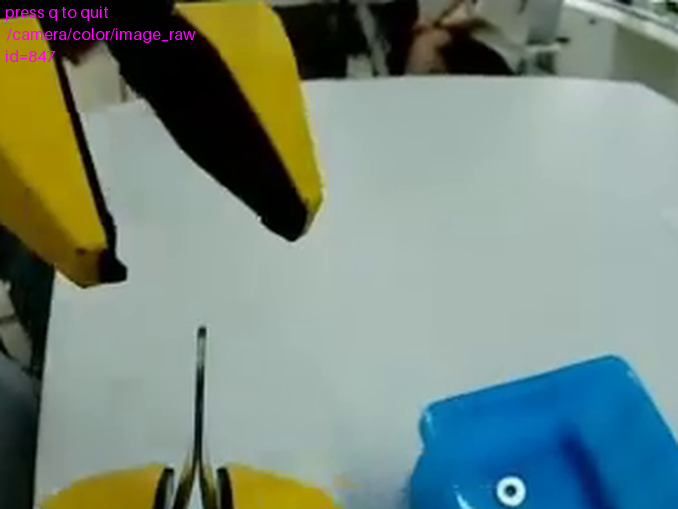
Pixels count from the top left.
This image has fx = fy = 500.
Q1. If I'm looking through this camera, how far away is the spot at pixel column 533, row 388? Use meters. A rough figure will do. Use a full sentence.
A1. From where the picture was taken, the spot at pixel column 533, row 388 is about 0.21 m away.

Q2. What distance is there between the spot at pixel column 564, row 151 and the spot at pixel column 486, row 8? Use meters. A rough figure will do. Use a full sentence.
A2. The spot at pixel column 564, row 151 and the spot at pixel column 486, row 8 sit about 1.59 m from each other.

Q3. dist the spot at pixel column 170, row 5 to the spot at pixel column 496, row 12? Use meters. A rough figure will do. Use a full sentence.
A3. From the spot at pixel column 170, row 5 to the spot at pixel column 496, row 12 it is 2.12 m.

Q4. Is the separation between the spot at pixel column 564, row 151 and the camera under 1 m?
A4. yes

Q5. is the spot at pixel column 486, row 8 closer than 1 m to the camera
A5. no

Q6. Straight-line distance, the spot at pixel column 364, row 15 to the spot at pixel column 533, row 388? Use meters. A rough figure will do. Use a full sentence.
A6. The real-world distance between the spot at pixel column 364, row 15 and the spot at pixel column 533, row 388 is approximately 2.16 m.

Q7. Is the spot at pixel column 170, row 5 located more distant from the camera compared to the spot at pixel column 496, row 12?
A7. no

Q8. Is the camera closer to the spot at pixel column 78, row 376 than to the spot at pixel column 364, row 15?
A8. yes

